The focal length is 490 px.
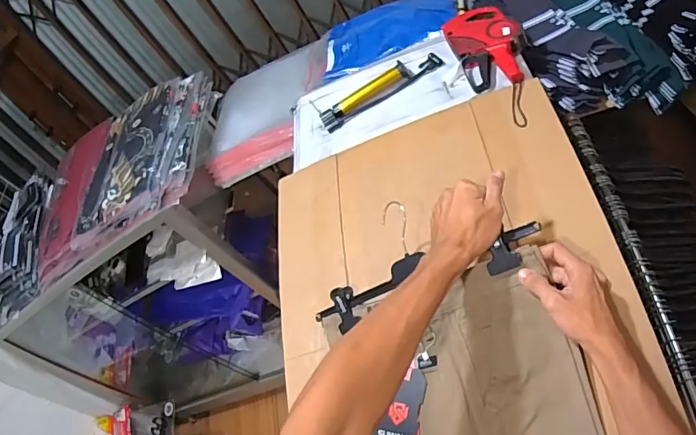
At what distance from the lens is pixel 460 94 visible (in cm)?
85.1

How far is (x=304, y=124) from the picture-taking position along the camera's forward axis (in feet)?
3.248

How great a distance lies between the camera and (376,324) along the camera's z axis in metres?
0.427

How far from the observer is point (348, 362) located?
1.277ft

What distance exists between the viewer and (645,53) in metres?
0.782

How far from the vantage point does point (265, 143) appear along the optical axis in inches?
43.48

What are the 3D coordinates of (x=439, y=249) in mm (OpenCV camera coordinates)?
(98, 35, 519)

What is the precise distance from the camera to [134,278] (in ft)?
4.387

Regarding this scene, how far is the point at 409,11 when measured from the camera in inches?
42.98

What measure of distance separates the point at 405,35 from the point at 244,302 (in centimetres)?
80.9

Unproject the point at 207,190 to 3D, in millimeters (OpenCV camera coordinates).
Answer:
(-360, -75, 1211)

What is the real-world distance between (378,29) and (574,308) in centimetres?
88.2

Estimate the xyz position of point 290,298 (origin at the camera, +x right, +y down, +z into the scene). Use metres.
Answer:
(-0.093, 0.123, 0.770)

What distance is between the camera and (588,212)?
0.594 meters

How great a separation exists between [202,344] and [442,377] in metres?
1.176
